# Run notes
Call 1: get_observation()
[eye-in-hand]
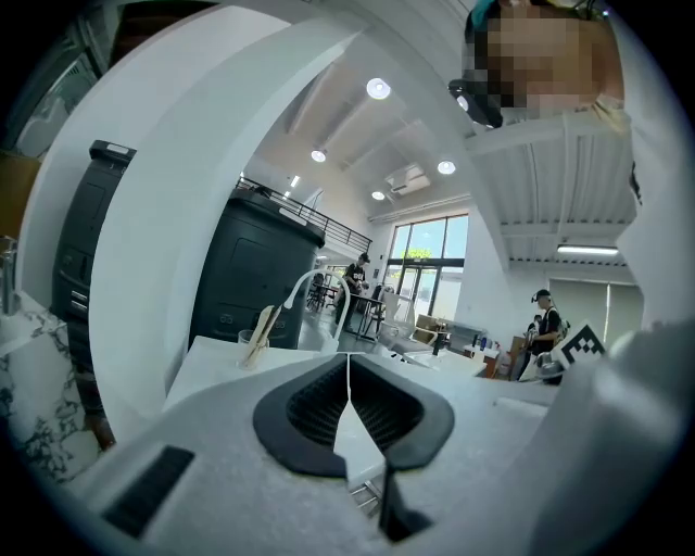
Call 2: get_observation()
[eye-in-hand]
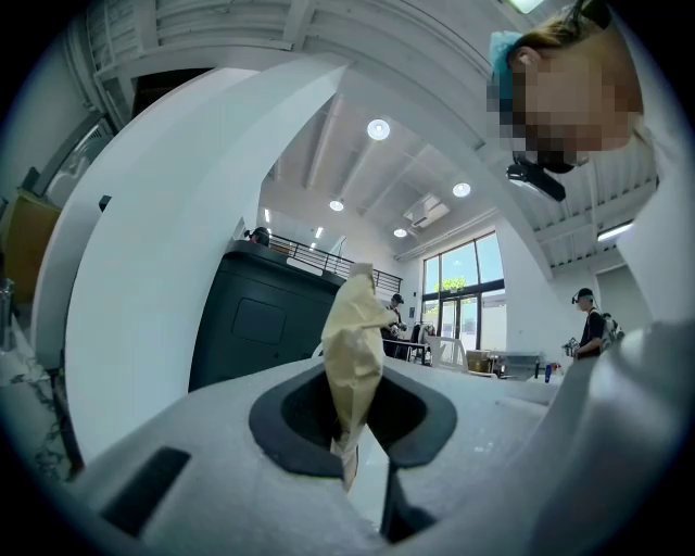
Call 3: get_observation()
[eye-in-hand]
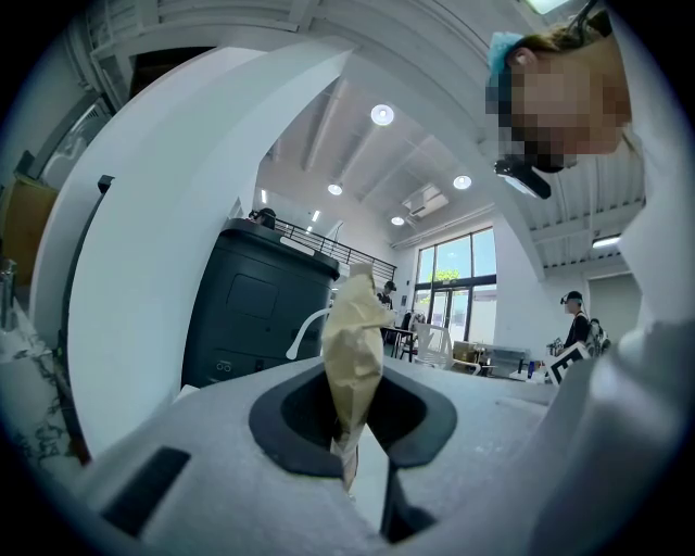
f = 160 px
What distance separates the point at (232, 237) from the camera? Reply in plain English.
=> Roughly 0.48 metres from the viewpoint.
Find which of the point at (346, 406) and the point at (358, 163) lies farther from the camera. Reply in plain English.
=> Looks like the point at (358, 163).
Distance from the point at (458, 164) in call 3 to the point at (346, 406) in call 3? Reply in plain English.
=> I get 5.93 metres.
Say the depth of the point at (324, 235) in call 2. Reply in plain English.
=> Approximately 5.95 metres.
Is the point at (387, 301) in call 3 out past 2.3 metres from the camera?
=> yes
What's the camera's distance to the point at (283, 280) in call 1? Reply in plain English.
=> 0.69 metres.
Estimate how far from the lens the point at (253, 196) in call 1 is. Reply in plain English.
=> The depth is 0.50 metres.
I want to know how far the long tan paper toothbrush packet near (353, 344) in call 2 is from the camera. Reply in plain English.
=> 0.08 metres, roughly.
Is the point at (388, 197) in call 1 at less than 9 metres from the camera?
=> yes
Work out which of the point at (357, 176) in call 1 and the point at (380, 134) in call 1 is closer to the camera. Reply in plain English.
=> Looks like the point at (380, 134) in call 1.
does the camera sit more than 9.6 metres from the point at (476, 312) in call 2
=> no
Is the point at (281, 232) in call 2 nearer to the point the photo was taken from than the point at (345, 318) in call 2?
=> no
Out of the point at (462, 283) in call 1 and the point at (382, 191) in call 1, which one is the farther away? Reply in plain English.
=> Looks like the point at (382, 191) in call 1.
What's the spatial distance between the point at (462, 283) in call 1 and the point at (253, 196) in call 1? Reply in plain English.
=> It's about 5.25 metres.
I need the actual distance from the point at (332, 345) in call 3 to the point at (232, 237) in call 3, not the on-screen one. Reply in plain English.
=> The distance is about 0.57 metres.
